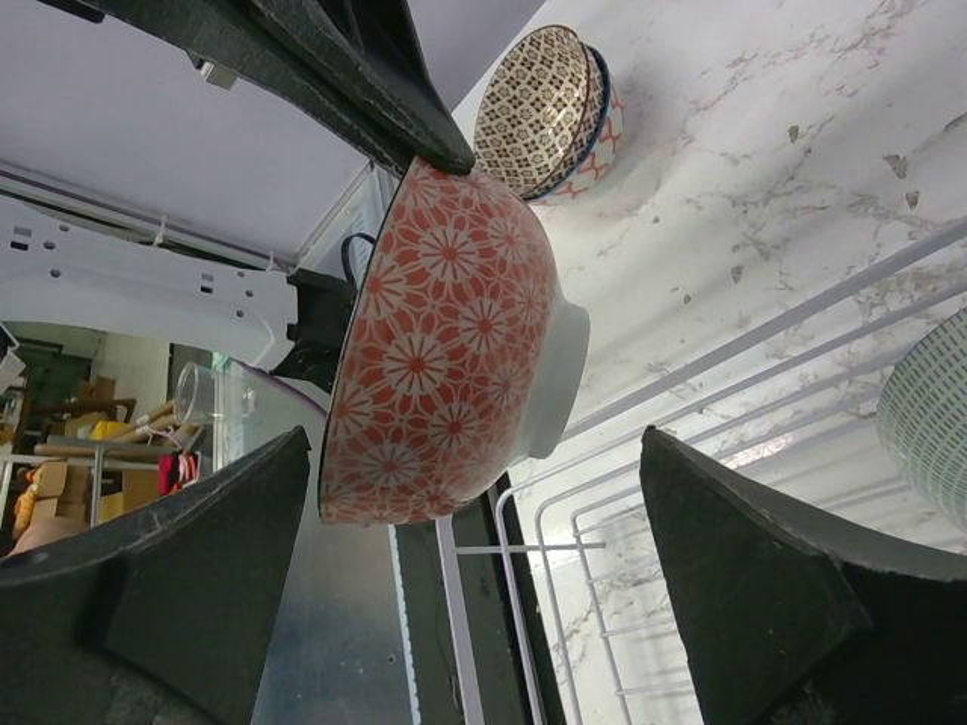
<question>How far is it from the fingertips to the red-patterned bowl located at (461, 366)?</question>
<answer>0.027 meters</answer>
